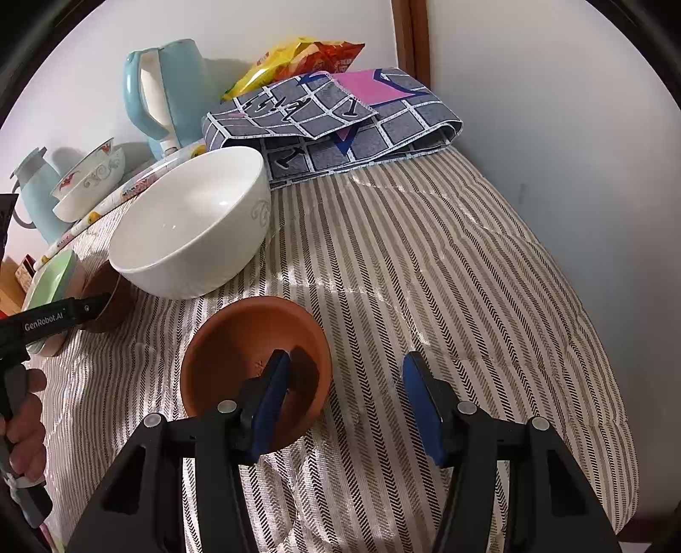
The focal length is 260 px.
Tell me the distance from the camera to the spot at x=374, y=323. (in mm)
138 mm
I need to know: is the spot at x=213, y=479 over 100 mm from the camera? Reply YES or NO.
NO
Along the viewing direction, how far away is the spot at x=249, y=226, in mm?
132 mm
Distance, the spot at x=374, y=323 to the spot at x=465, y=146, in mm?
416 mm
